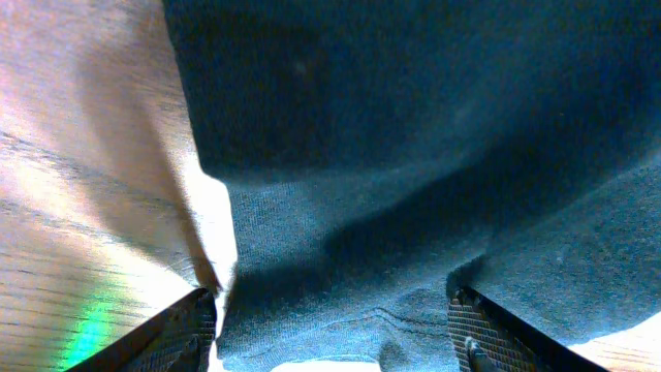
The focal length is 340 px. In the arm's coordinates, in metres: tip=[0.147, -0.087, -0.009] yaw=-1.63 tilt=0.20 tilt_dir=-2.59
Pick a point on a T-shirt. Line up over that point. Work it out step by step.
T-shirt: at (428, 134)
Where the gripper would land: (330, 305)
Gap right in the image ≈ 0.020 m
Gap up in the image ≈ 0.052 m
Image right, in the arm's axes = (cos(yaw), sin(yaw)) = (cos(-1.63), sin(-1.63)) = (-0.059, -0.998)
Image up, in the arm's axes = (-sin(yaw), cos(yaw)) = (0.998, -0.059)
Move = gap right · image right + gap up · image up = 0.020 · (-0.059, -0.998) + 0.052 · (0.998, -0.059) = (0.051, -0.023) m
Goal = tip + move = (0.147, -0.087) + (0.051, -0.023) = (0.198, -0.110) m
Length of the move = √(0.051² + (-0.023)²) = 0.056 m
Lined up before moving (within 0.02 m)? 0.056 ≥ 0.02, so no
